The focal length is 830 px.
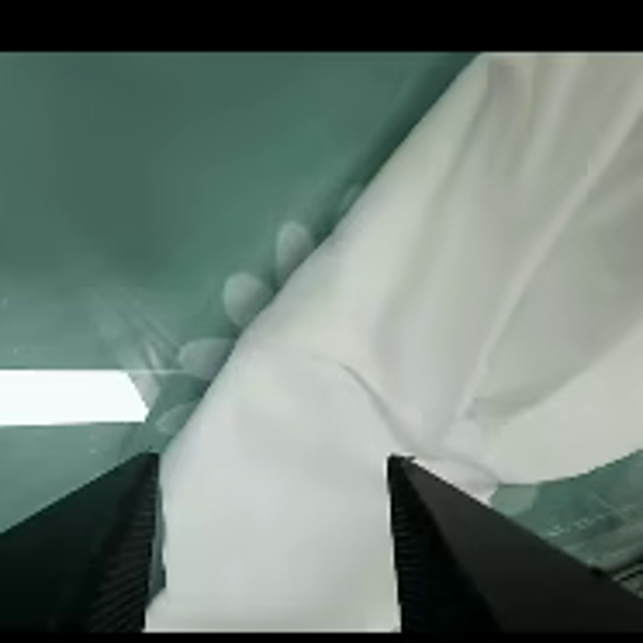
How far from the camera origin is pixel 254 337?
230mm

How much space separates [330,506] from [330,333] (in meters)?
0.083

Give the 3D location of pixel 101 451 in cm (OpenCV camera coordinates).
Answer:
(-5.7, 3.4, 21.2)

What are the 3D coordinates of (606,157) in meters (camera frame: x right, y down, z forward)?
(0.102, -0.059, 0.305)

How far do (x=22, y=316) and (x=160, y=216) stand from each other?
0.038 meters

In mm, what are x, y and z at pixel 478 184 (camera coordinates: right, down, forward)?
(49, -43, 265)

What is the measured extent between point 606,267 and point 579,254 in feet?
0.086

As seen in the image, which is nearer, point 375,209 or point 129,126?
point 129,126

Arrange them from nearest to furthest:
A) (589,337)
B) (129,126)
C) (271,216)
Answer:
1. (129,126)
2. (271,216)
3. (589,337)

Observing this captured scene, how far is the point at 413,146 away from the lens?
0.233 metres

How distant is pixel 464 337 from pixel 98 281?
0.514ft

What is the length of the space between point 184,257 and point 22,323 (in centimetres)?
4.2

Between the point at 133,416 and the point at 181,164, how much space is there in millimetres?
69

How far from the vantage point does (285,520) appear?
0.286 metres

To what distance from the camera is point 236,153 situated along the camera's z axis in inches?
7.66

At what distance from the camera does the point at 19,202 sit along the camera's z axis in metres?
0.164

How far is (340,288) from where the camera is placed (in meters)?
0.244

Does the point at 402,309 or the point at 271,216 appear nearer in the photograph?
the point at 271,216

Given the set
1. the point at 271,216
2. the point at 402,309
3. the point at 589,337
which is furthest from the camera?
the point at 589,337

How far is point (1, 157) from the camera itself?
0.157 m

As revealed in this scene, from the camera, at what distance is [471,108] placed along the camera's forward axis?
242 millimetres

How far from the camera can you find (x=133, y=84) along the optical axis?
0.168 m
